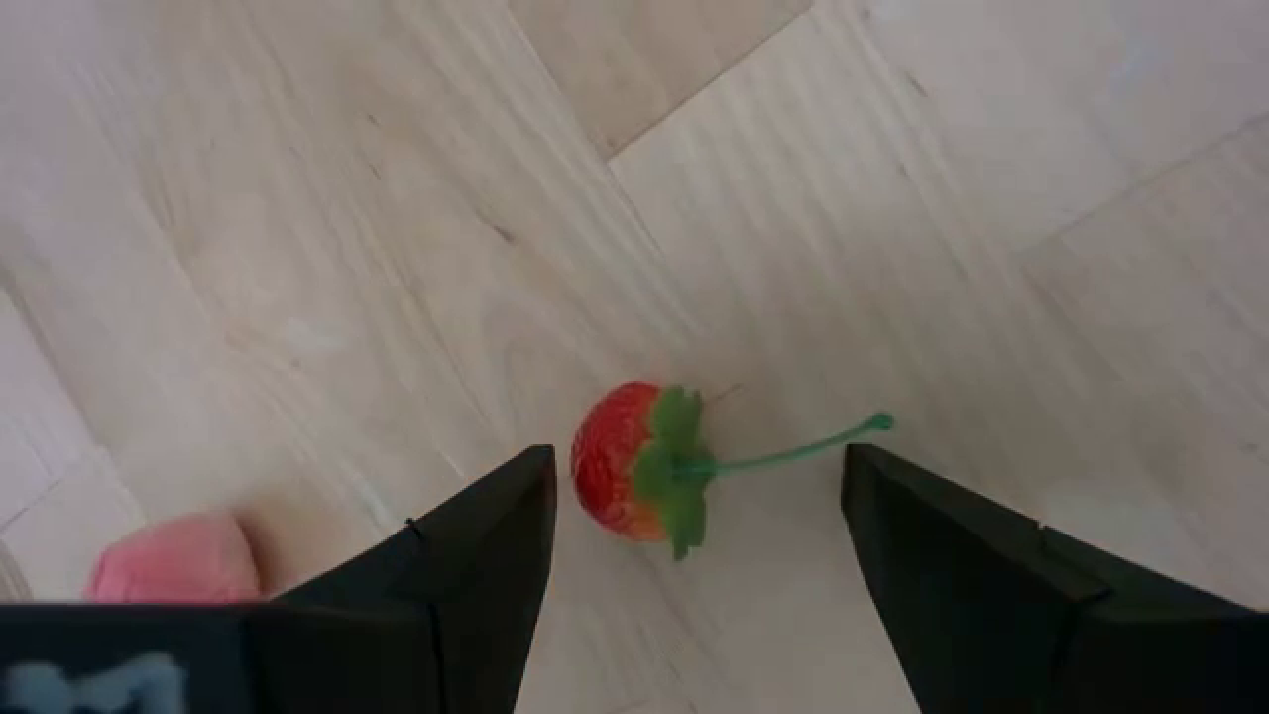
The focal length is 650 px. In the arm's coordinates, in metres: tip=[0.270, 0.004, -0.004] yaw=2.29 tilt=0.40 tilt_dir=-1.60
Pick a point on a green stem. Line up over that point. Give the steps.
Green stem: at (879, 423)
Where the gripper would land: (698, 470)
Error right in the image ≈ 0.028 m
Error up in the image ≈ 0.010 m
Image right, in the arm's axes = (cos(yaw), sin(yaw)) = (cos(2.29), sin(2.29)) = (-0.659, 0.752)
Image up, in the arm's axes = (-sin(yaw), cos(yaw)) = (-0.752, -0.659)
Move = error right · image right + error up · image up = 0.028 · (-0.659, 0.752) + 0.010 · (-0.752, -0.659) = (-0.026, 0.014) m
Target = tip + move = (0.270, 0.004) + (-0.026, 0.014) = (0.244, 0.018) m
Length of the move = √((-0.026)² + 0.014²) = 0.030 m
Lined up to begin with (within 0.02 m)? 0.030 ≥ 0.02, so no
